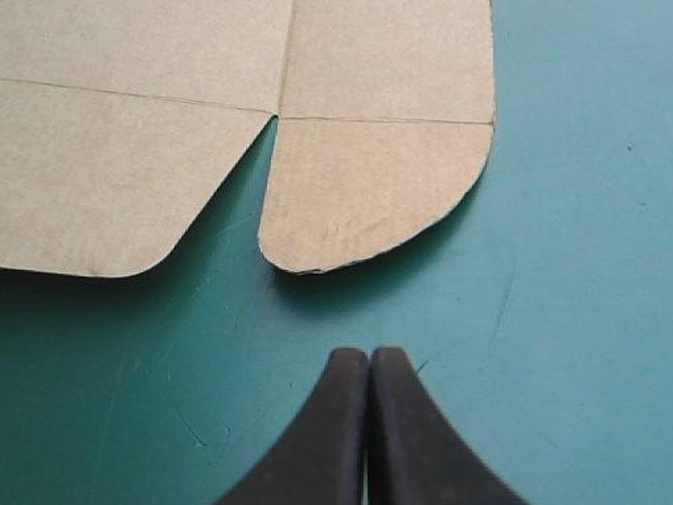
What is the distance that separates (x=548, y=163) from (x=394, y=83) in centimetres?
7.5

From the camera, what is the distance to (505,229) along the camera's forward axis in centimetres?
26.1

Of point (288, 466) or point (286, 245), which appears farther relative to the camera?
point (286, 245)

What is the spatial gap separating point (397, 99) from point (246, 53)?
7.4 cm

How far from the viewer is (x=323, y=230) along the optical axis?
0.819 feet

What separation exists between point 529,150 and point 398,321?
0.316 feet

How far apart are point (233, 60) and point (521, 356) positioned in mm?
181

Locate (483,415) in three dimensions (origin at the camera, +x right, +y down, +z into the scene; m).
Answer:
(0.051, 0.057, 0.231)

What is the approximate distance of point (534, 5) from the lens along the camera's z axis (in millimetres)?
313

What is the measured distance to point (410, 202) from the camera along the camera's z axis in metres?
0.256

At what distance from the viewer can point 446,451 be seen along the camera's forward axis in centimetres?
8.5

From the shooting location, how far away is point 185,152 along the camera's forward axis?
0.274 m

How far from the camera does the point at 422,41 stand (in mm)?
299

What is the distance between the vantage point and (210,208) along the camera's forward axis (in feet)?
0.912

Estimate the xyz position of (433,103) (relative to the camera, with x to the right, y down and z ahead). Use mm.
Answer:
(42, -65, 282)

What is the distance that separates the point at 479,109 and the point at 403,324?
0.103 meters

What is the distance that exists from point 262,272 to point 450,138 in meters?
0.097

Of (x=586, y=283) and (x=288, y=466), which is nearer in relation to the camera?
(x=288, y=466)

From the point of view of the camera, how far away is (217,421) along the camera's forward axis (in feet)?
0.784

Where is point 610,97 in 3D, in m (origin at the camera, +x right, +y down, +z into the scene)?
(0.122, -0.069, 0.286)
